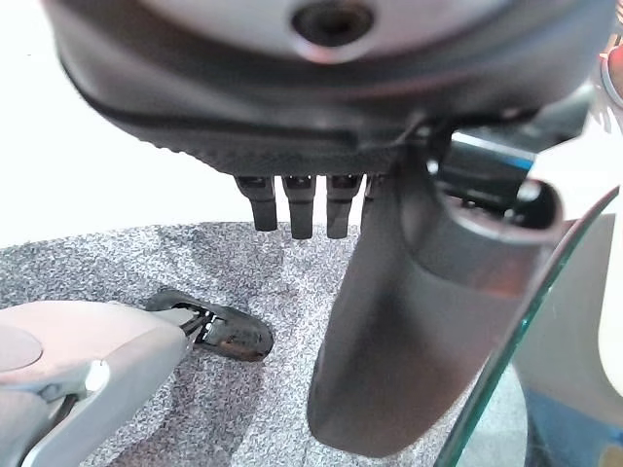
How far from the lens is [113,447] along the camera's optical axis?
39.1 cm

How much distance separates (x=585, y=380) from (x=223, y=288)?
1.358ft

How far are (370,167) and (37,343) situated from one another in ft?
0.725

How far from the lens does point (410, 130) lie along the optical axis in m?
0.053

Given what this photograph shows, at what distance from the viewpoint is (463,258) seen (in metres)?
0.049

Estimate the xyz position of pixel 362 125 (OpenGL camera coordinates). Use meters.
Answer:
(0.007, 0.022, -0.052)

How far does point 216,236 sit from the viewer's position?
0.449 metres

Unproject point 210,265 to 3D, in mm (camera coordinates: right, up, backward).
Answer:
(-174, -29, -444)

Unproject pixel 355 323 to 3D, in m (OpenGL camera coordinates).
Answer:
(0.007, -0.017, -0.064)

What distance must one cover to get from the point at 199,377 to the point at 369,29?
19.17 inches

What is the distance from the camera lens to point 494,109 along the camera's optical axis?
0.159 feet

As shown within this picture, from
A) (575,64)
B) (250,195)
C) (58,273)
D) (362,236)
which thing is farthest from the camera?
(58,273)

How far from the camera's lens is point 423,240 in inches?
1.97

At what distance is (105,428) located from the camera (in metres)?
0.178

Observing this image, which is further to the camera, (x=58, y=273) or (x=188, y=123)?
(x=58, y=273)

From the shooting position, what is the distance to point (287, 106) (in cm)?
4.9

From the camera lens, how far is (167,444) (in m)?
0.410

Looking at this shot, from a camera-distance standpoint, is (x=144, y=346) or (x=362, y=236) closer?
(x=362, y=236)

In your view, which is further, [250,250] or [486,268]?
[250,250]

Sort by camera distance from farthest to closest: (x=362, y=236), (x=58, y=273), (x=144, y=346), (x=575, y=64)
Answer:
(x=58, y=273) → (x=144, y=346) → (x=362, y=236) → (x=575, y=64)

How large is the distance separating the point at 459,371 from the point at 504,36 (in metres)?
0.059

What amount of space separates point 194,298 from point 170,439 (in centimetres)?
19.8

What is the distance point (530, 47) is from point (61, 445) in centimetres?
23.2
